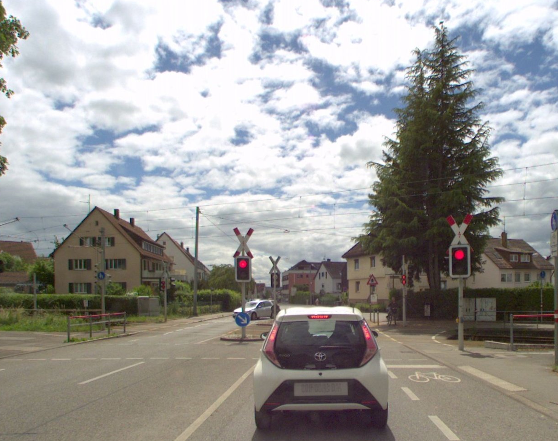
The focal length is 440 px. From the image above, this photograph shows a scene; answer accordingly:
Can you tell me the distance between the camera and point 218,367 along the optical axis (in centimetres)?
1005

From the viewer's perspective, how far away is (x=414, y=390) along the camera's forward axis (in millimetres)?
6878

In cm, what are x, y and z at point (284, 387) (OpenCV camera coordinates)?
(7, 188, 485)

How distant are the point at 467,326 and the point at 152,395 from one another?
20123 millimetres

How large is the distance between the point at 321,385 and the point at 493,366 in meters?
6.17

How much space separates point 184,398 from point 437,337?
14647mm

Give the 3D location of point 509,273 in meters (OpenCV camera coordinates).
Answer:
(30.29, 6.75, 55.28)

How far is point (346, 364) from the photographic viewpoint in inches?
192

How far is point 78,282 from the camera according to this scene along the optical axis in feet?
183

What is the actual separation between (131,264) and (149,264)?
4.48 m

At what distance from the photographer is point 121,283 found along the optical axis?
56.0 m

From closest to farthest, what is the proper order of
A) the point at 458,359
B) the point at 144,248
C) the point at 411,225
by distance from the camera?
the point at 458,359, the point at 411,225, the point at 144,248

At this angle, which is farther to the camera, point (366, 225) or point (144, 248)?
point (144, 248)

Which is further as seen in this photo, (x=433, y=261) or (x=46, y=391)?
(x=433, y=261)

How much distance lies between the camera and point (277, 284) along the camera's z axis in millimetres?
30141

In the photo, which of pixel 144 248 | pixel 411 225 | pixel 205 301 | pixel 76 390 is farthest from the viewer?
pixel 144 248

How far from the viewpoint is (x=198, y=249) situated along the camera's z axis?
137ft

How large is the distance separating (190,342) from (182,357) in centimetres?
453

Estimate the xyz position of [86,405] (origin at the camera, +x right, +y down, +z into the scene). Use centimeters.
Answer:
(-283, 270, 641)

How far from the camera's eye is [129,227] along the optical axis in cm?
6583

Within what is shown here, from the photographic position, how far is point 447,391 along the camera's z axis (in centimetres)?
674

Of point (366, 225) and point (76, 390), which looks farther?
point (366, 225)

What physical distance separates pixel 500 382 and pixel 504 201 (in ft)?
72.2
